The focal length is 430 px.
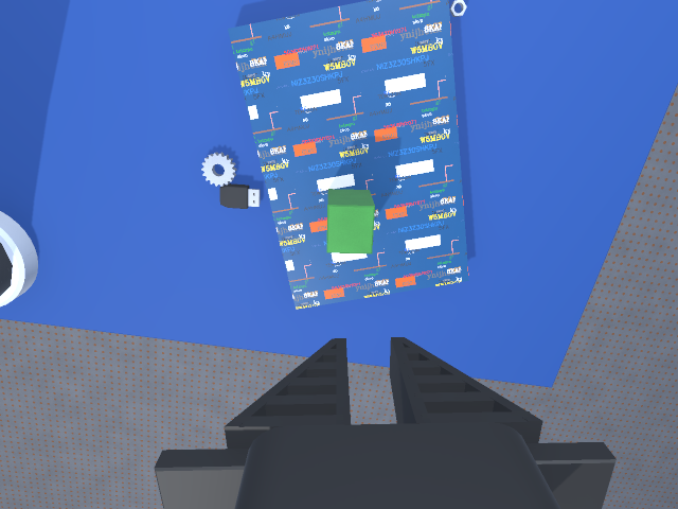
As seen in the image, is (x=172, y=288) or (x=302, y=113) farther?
(x=172, y=288)

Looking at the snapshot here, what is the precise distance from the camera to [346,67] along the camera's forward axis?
29.8 centimetres

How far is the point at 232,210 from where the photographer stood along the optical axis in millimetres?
355

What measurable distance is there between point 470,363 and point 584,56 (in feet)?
0.904

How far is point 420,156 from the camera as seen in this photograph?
321 mm

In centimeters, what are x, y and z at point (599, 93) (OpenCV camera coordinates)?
(19.9, -12.3, 32.5)

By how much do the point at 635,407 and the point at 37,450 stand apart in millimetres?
1837

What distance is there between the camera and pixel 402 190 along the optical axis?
0.331 meters

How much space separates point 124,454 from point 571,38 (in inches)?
60.43

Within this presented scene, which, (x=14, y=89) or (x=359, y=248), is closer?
(x=359, y=248)

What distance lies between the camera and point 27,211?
0.353 metres

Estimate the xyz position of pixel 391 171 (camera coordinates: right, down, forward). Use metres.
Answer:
(0.040, -0.063, 0.325)

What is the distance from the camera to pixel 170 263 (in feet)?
1.218

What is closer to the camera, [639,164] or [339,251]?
[339,251]

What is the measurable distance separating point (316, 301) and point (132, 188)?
17.7 cm

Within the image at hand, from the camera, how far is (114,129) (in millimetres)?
330

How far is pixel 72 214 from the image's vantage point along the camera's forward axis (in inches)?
13.94
